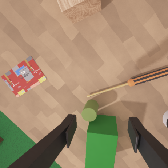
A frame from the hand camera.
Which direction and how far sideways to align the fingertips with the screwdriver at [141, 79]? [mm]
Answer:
Roughly 68 mm right for the screwdriver at [141, 79].
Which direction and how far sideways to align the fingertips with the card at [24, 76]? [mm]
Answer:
Roughly 164 mm left for the card at [24, 76].
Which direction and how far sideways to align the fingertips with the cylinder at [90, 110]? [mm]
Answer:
Roughly 21 mm left for the cylinder at [90, 110].
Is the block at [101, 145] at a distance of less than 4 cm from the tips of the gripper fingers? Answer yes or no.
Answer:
no
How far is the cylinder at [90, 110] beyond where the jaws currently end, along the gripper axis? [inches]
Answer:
That'd be 2.2 in.
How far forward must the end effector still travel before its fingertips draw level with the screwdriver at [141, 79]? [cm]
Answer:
Estimated 7.9 cm.
